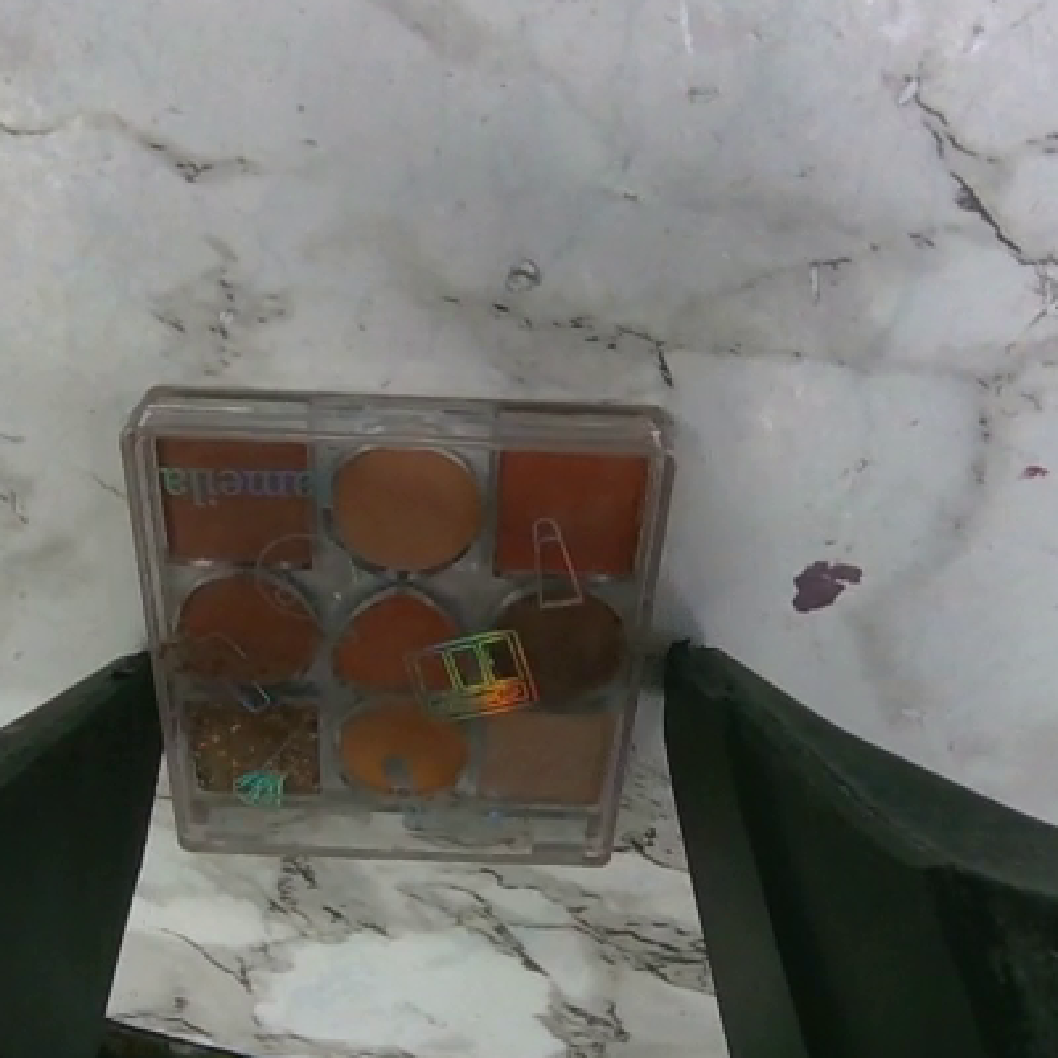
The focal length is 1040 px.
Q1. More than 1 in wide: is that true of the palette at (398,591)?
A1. Yes

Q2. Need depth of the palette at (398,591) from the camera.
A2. 13.3 cm

